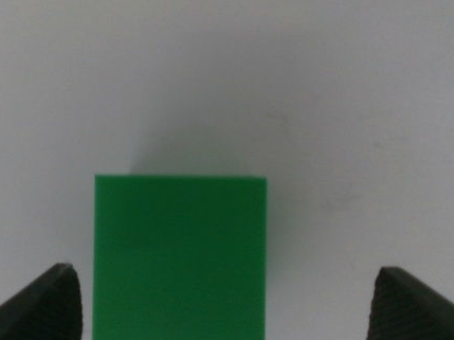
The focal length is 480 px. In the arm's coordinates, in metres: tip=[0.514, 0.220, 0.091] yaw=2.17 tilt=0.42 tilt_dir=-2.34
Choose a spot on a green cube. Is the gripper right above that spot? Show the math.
Green cube: at (180, 262)
Spot straight below the gripper: (229, 281)
Error right in the image ≈ -0.014 m
Error up in the image ≈ 0.006 m
Image right, in the arm's axes = (cos(yaw), sin(yaw)) = (cos(2.17), sin(2.17)) = (-0.564, 0.826)
Image up, in the arm's axes = (-sin(yaw), cos(yaw)) = (-0.826, -0.564)
Move = error right * image right + error up * image up = -0.014 * (-0.564, 0.826) + 0.006 * (-0.826, -0.564) = (0.003, -0.015) m
New position = tip + move = (0.514, 0.220) + (0.003, -0.015) = (0.517, 0.205) m
Distance to move = sqrt(0.003^2 + (-0.015)^2) = 0.015 m
Lined up (within 0.02 m)? 0.015 < 0.02, so yes
